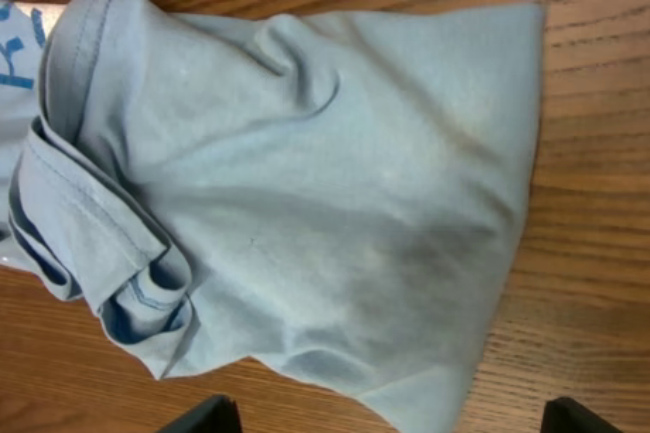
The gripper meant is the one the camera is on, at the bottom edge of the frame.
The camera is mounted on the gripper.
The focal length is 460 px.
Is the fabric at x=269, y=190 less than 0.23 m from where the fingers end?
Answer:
Yes
